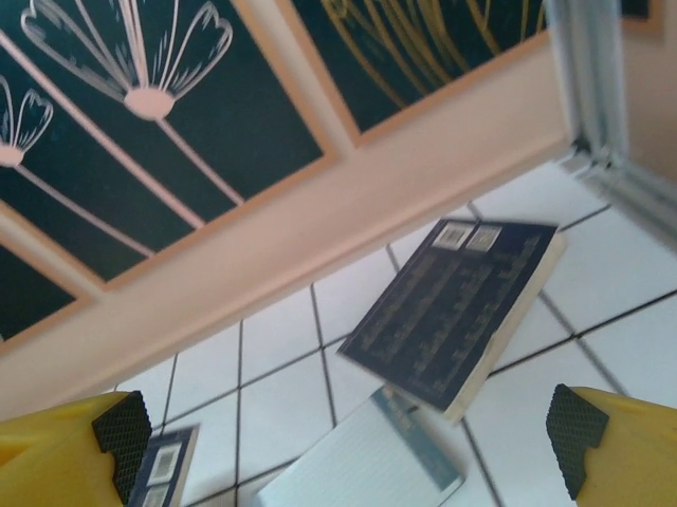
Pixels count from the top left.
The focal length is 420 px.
<question>In terms of distance to the camera, which is greater: point column 256, row 433 or point column 436, row 137?
[A] point column 256, row 433 [B] point column 436, row 137</question>
<answer>[B]</answer>
<question>I'm trying to tell which is farther from the camera, point column 663, row 134 or point column 517, row 98.
[A] point column 517, row 98 [B] point column 663, row 134</question>
<answer>[A]</answer>
<question>Depth to point column 269, row 56, please.
[A] 15 in [B] 31 in</question>
<answer>[A]</answer>
<question>I want to know how far point column 404, row 348 is from the camera.
[A] 35 in [B] 9 in [C] 14 in [D] 22 in</question>
<answer>[C]</answer>
<question>Need depth of point column 184, row 147 from the camera.
[A] 16 in [B] 8 in [C] 3 in</question>
<answer>[A]</answer>
